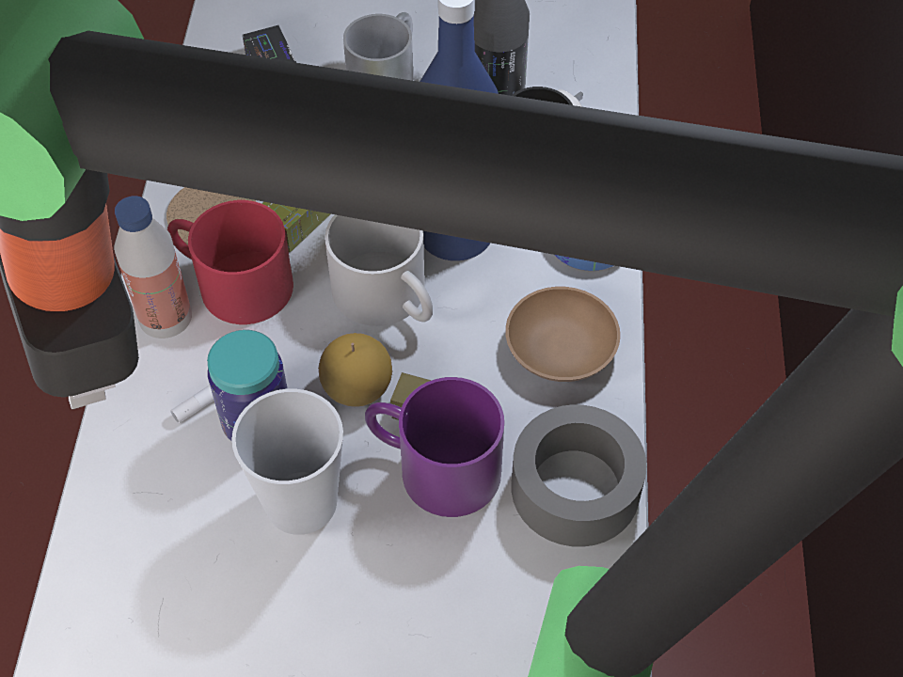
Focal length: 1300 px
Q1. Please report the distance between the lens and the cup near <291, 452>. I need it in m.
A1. ~1.123m

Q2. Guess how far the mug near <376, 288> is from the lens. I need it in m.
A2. ~1.193m

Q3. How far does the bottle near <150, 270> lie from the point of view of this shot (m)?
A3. ~1.151m

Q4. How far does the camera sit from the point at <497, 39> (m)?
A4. ~1.280m

